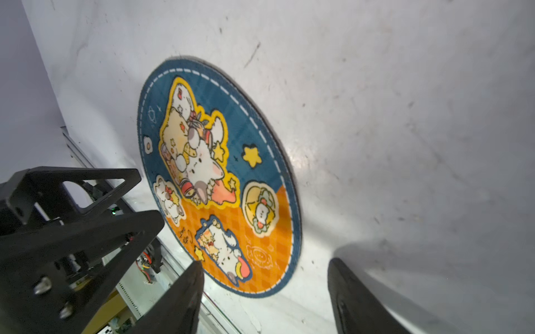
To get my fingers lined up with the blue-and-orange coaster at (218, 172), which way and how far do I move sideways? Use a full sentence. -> Seen from the wrist camera, the blue-and-orange coaster at (218, 172) is offset from the fingertips by 3.1 cm to the left.
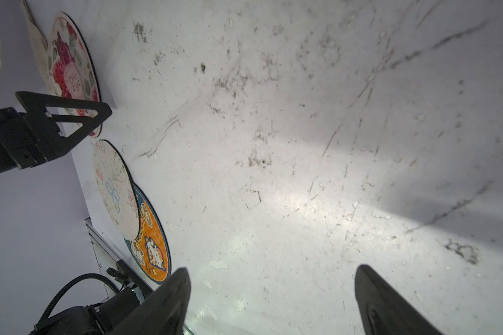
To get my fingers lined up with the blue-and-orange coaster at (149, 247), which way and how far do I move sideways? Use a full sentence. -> Seen from the wrist camera, the blue-and-orange coaster at (149, 247) is offset from the fingertips by 20.2 cm to the left.
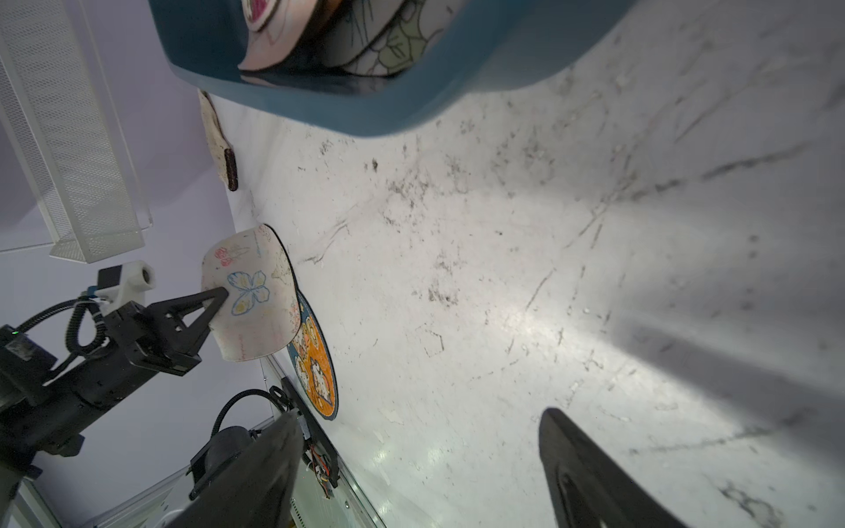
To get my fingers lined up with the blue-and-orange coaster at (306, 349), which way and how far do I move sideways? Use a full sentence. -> Seen from the wrist camera, the blue-and-orange coaster at (306, 349) is offset from the fingertips by 14.9 cm to the left.
